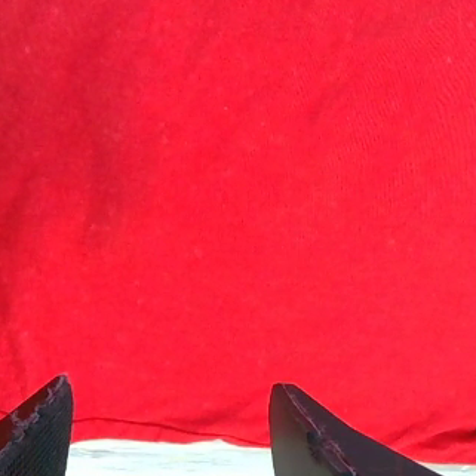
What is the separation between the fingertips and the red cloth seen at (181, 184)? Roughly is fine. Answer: The gap is 5in.
